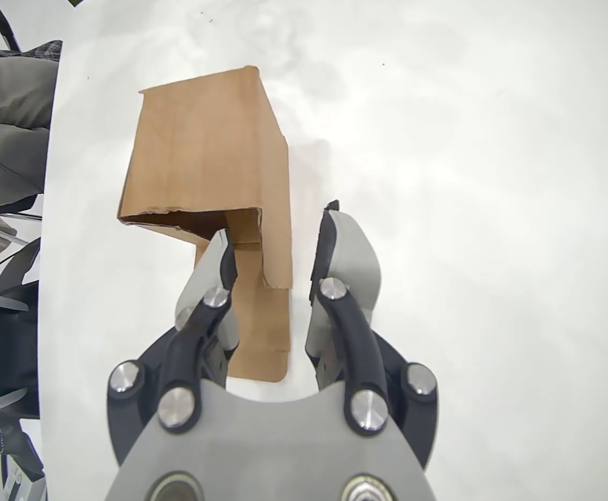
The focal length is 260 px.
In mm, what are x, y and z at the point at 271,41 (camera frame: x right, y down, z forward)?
(-33, -209, 233)

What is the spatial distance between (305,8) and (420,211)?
236 mm

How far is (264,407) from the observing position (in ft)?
0.20

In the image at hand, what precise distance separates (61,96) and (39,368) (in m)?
0.34

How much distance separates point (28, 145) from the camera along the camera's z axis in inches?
16.06

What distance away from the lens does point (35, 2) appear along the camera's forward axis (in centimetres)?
134.9

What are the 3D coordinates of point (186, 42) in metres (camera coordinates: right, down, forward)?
(-0.133, -0.237, 0.254)

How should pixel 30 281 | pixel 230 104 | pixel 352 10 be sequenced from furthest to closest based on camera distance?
pixel 30 281, pixel 352 10, pixel 230 104

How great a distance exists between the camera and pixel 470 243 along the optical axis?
0.18 m

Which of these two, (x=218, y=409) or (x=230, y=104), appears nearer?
(x=218, y=409)

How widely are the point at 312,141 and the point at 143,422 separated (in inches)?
8.12

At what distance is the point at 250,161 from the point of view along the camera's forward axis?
0.12 m

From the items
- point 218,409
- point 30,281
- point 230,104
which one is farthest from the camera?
point 30,281

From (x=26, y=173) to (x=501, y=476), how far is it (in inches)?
30.24

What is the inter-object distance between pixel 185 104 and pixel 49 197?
28.0 centimetres

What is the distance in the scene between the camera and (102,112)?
0.27 m

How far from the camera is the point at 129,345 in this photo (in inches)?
8.53

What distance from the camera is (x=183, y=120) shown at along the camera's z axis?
0.13 m

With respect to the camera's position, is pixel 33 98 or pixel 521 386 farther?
pixel 33 98

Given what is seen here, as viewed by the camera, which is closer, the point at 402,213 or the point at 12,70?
the point at 402,213

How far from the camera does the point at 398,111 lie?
0.20m

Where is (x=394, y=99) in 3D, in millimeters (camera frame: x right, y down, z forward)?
(72, -122, 201)

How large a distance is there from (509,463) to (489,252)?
12.8cm
